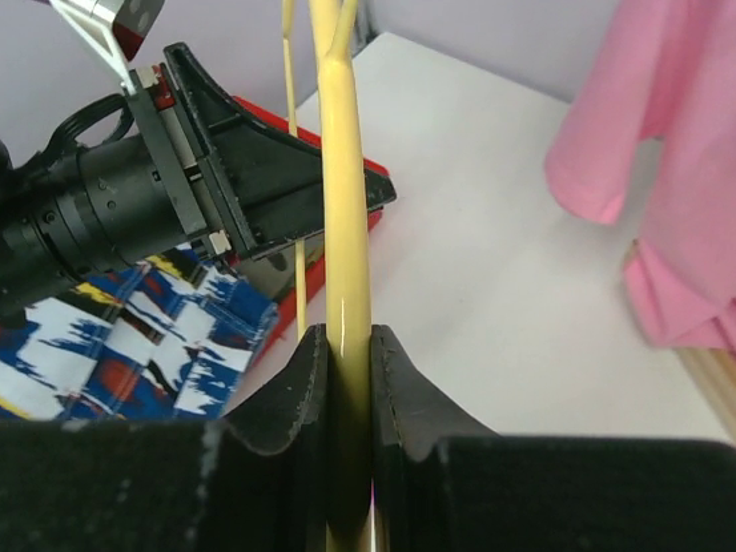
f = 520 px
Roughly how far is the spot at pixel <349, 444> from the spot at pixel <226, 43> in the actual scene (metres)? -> 0.702 m
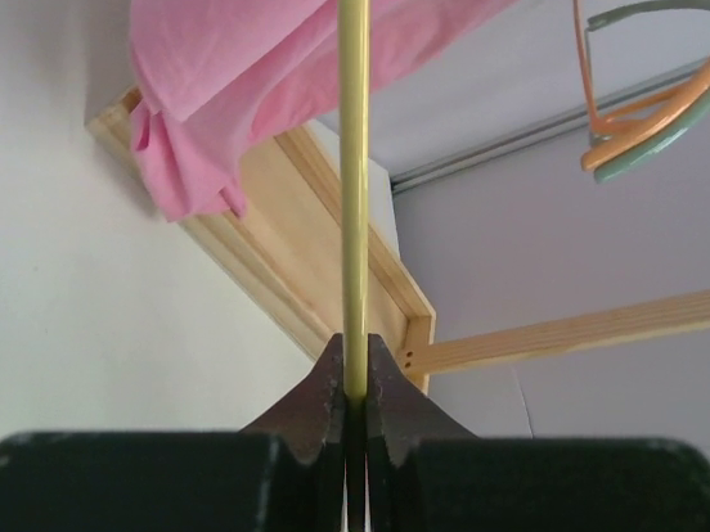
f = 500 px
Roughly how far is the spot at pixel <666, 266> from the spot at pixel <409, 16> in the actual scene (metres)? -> 0.561 m
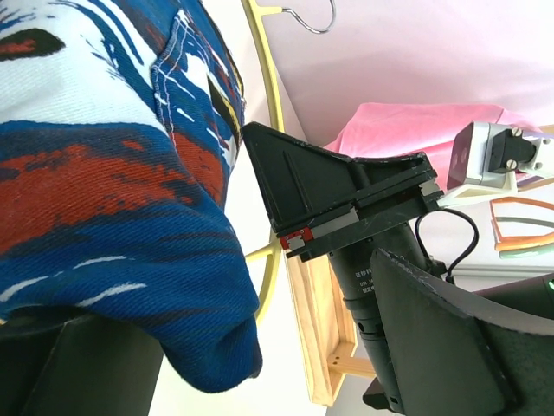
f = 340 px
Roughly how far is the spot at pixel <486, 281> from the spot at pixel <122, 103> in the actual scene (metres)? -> 1.140 m
